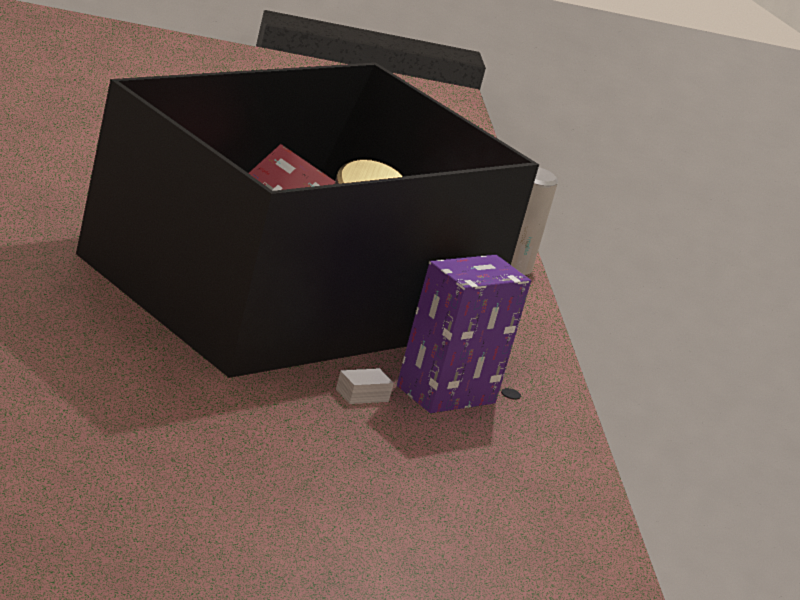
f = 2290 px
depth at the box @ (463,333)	2.5 m.
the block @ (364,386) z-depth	2.5 m.
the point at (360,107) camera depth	2.8 m.
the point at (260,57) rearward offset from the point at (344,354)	0.8 m.
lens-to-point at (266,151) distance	2.8 m.
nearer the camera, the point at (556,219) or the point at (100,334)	The point at (100,334).
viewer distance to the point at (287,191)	2.4 m.
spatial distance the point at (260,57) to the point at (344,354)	0.9 m.
